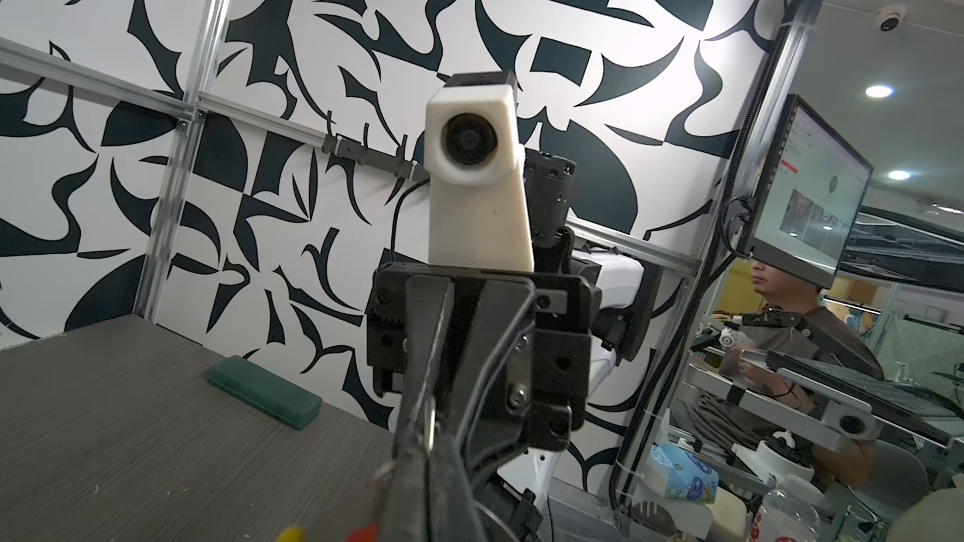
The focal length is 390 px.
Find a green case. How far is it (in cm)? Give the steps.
Pixel: (236, 376)
Opposite edges: (214, 365), (315, 417)
Size in pixels = √((315 − 214)² + (417 − 365)²) = 114 px
Actual size ≈ 19.9 cm
Depth = focal length × actual size / size in pixels = 390 × 19.9 / 114 = 68.1 cm
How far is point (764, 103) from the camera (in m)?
0.641
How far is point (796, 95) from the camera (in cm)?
52.1
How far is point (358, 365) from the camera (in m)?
0.807
